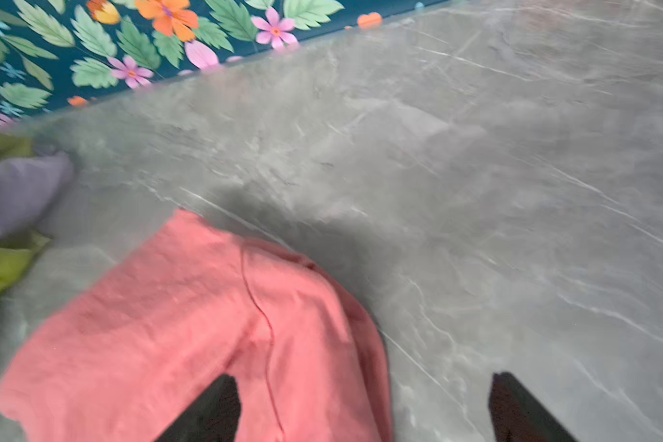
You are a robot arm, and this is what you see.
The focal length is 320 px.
TCP advance needed to reach the coral-pink soft fabric garment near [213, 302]: 0.119 meters.
the coral-pink soft fabric garment left-right relation to gripper: Left.
